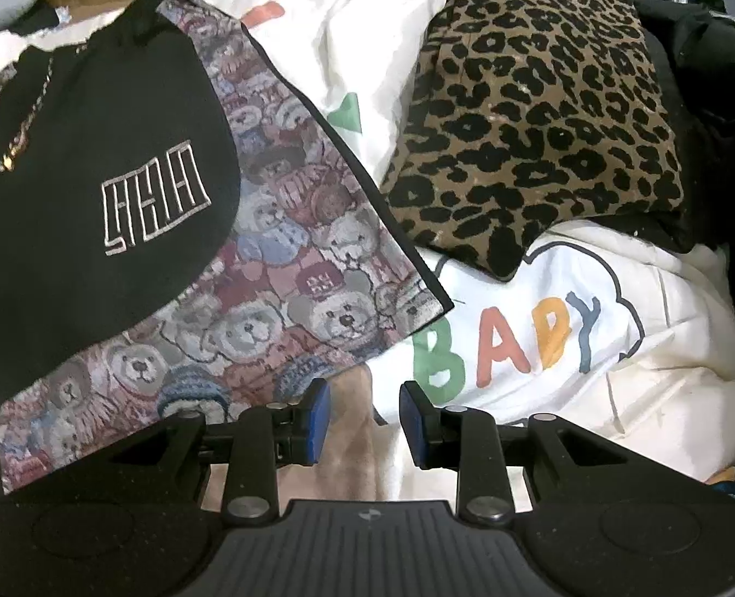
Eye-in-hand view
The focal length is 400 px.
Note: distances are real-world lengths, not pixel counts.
Determine the distance from pixel [419, 421] to pixel [346, 296]. -> 5.2 inches
Compute the depth of pixel [419, 421] in camera coordinates. -> 4.1 inches
How far apart, point to point, are pixel [509, 88] and pixel [435, 452]? -> 9.5 inches
Depth order question: does pixel [435, 452] come after pixel [450, 32] going away from the camera? -> nope
distance from camera to pixel [346, 296]? -> 9.0 inches
Are the camera and pixel [120, 370] separated by more than 20 inches? -> nope
Estimate how far from the lens pixel [712, 338] is. -> 8.0 inches
